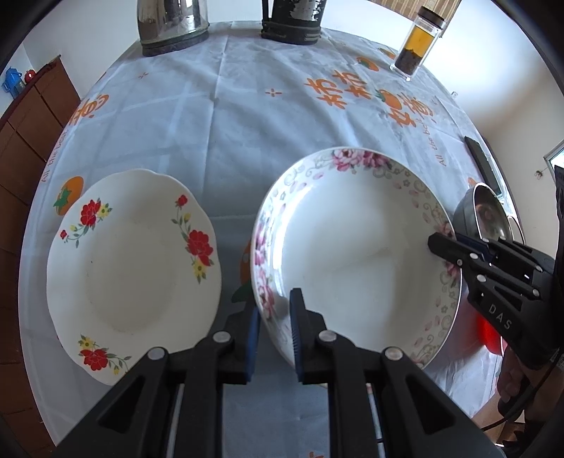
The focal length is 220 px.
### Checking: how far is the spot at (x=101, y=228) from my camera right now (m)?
0.151 meters

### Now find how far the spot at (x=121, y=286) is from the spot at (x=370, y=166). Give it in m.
0.231 meters

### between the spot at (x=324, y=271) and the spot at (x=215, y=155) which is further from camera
the spot at (x=215, y=155)

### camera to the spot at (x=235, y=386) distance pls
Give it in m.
0.138 meters

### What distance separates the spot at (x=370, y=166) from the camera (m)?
0.153 meters

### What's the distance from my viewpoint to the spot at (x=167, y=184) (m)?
0.150 meters

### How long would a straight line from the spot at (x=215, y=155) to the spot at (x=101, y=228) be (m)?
0.133 meters

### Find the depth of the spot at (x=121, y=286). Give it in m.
0.148 meters

